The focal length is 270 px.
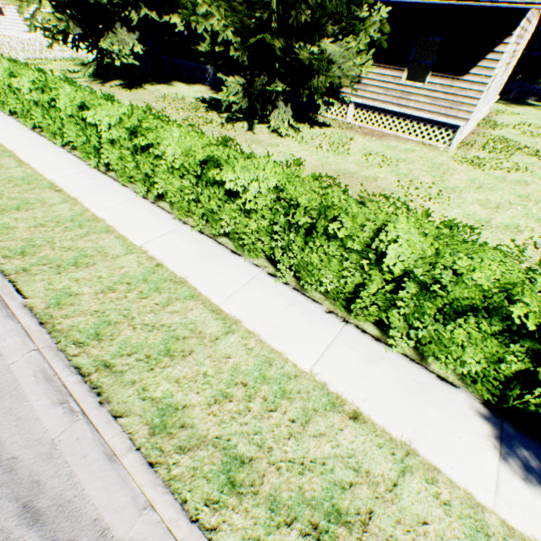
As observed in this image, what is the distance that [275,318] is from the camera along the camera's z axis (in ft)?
14.1

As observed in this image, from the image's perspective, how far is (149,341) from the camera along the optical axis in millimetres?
3836

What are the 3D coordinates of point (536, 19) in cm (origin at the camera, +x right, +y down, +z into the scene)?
(1294, -1224, 1316)

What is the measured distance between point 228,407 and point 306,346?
1.36 metres

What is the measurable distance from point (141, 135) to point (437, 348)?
6.51 meters

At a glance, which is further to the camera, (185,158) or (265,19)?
(265,19)

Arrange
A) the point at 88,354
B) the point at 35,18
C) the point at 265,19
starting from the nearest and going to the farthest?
the point at 88,354
the point at 265,19
the point at 35,18

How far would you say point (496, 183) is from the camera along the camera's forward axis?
30.6 ft

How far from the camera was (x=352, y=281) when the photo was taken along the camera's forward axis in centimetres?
396

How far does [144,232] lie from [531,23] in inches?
741

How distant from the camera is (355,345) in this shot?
13.3 feet

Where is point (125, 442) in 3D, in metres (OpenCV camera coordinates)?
(-1.57, 1.87, 2.94)

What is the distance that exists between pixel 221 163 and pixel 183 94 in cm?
1460

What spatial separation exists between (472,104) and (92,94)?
43.8 feet

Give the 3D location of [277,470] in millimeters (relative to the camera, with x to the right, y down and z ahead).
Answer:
(76, 2109, 2854)

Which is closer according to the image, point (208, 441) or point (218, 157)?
point (208, 441)

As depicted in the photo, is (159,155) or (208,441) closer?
(208,441)

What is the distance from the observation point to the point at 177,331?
3.99m

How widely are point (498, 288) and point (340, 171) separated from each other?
714 cm

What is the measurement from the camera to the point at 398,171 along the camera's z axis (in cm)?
951

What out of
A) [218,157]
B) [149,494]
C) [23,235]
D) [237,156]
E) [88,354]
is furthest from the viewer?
[23,235]

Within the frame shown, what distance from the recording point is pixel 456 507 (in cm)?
274

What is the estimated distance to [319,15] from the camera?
8672 mm
